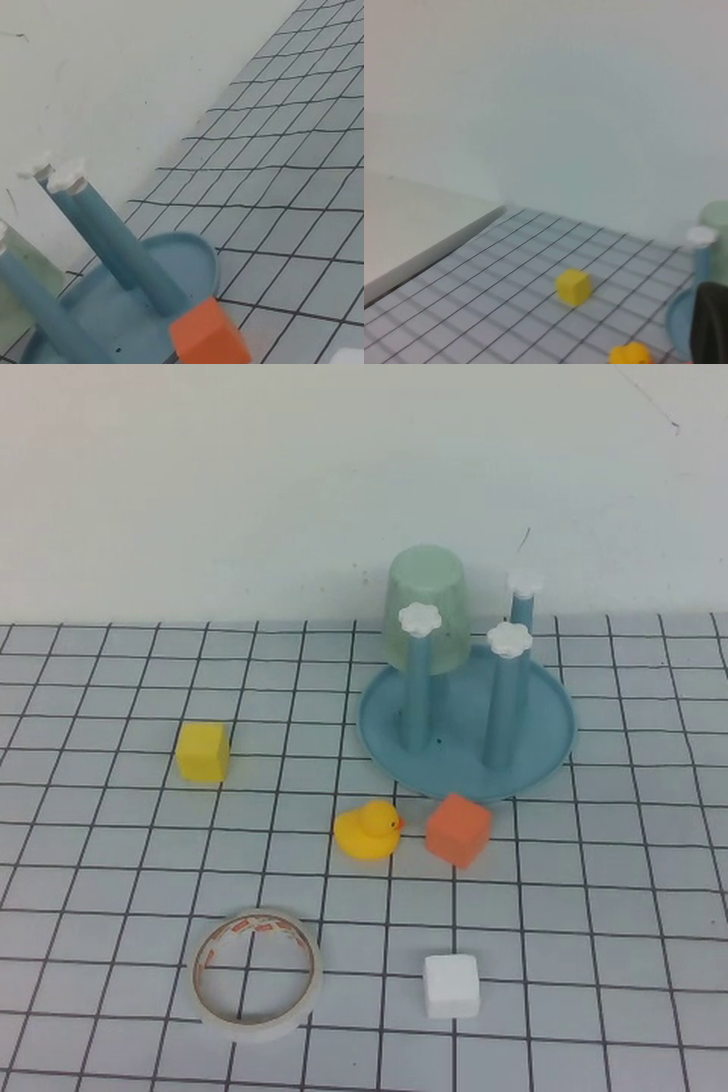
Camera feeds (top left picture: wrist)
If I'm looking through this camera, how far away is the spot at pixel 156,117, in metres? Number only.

0.867

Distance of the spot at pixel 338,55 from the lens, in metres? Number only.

0.844

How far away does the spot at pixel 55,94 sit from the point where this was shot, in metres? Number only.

0.782

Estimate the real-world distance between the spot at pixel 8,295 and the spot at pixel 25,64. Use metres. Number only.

0.260

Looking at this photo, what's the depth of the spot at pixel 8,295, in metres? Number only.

0.583

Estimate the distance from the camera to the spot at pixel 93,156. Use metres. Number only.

0.813

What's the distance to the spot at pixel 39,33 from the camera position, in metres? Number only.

0.769

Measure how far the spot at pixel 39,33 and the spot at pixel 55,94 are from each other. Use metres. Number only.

0.059

